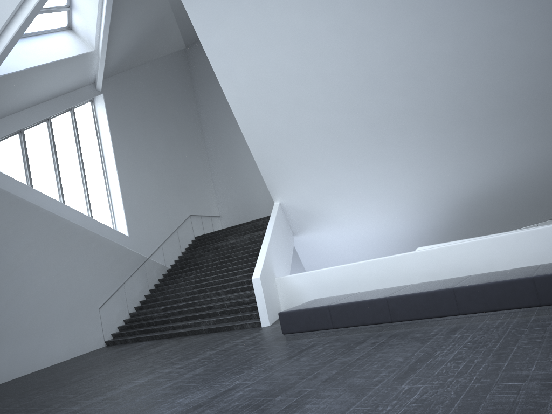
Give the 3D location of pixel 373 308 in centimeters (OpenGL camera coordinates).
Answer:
(169, -176, -831)

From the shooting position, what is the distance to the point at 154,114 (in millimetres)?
22689

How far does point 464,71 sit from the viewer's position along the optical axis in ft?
35.1

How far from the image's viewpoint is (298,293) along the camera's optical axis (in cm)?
1367

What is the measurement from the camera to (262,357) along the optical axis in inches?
326

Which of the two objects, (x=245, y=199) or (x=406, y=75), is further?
(x=245, y=199)

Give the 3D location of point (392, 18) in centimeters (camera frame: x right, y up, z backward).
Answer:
(250, 406, -1028)

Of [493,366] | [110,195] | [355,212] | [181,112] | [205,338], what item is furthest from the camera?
[181,112]

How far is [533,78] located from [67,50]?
13199 mm

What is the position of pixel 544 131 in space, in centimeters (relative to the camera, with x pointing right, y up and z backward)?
(632, 177, -1127)

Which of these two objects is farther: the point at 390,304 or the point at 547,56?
the point at 547,56

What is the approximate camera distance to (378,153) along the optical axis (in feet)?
45.8

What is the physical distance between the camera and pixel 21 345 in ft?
42.6

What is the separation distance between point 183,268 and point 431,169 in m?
11.0

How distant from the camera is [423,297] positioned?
781 cm

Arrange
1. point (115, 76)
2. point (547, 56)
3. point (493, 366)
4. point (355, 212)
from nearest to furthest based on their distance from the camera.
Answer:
1. point (493, 366)
2. point (547, 56)
3. point (355, 212)
4. point (115, 76)

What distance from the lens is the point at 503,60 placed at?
10154 millimetres

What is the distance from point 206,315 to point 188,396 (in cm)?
780

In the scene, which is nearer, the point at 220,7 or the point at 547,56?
the point at 547,56

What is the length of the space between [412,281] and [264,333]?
3853 mm

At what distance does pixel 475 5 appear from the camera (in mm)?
9420

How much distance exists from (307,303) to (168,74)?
60.7ft

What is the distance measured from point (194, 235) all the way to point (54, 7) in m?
12.1
